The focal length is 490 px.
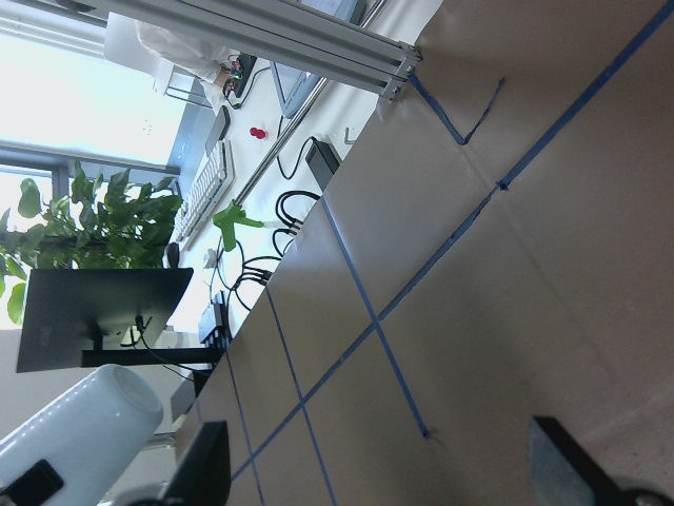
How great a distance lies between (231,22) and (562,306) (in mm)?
427

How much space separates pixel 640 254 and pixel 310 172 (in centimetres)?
70.6

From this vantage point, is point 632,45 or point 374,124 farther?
point 374,124

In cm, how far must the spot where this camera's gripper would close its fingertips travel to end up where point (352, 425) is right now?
65.5

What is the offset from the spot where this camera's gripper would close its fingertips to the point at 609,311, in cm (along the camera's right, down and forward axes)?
(21.6, -0.8, 25.5)

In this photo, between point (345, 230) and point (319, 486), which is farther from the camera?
point (319, 486)

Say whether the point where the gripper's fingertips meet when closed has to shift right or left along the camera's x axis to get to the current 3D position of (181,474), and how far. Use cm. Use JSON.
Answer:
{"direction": "left", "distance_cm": 4.9}

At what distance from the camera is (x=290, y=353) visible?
0.966m

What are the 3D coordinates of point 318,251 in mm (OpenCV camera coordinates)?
(-42, 3, 847)

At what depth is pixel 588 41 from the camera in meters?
0.422

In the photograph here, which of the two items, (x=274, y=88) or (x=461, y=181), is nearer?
(x=461, y=181)

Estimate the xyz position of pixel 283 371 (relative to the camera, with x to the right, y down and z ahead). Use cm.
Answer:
(-11.8, 24.3, 97.4)

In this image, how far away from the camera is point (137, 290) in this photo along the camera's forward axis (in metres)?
1.022

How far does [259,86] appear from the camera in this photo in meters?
1.220

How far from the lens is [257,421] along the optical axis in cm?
110.8

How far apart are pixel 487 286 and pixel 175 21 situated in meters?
0.416

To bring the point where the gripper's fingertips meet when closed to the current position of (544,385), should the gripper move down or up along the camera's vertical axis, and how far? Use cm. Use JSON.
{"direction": "down", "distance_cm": 7.1}

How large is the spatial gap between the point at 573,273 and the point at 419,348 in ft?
0.788

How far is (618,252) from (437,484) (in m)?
0.373

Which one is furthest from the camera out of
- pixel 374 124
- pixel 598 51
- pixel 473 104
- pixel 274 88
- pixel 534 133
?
pixel 274 88

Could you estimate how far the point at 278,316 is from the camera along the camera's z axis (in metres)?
1.012

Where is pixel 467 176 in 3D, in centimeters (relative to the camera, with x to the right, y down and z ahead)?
(13.9, -8.2, 54.7)

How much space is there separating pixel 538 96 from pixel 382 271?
31.4 cm

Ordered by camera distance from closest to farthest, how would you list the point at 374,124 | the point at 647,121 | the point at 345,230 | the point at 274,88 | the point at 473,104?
1. the point at 647,121
2. the point at 473,104
3. the point at 374,124
4. the point at 345,230
5. the point at 274,88

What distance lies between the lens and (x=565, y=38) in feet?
1.446

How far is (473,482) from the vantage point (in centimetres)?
55.6

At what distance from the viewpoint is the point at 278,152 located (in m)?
1.122
